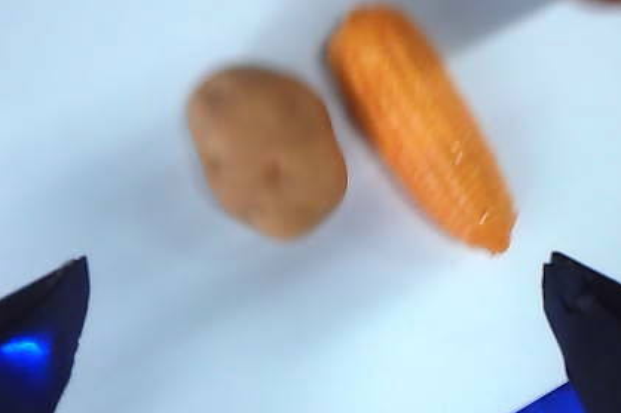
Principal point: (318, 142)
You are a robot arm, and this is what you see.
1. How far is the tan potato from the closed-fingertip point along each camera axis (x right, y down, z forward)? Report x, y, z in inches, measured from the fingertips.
(-0.9, -1.2, 6.1)
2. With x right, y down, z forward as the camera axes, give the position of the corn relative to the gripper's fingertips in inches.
(1.5, -1.7, 6.6)
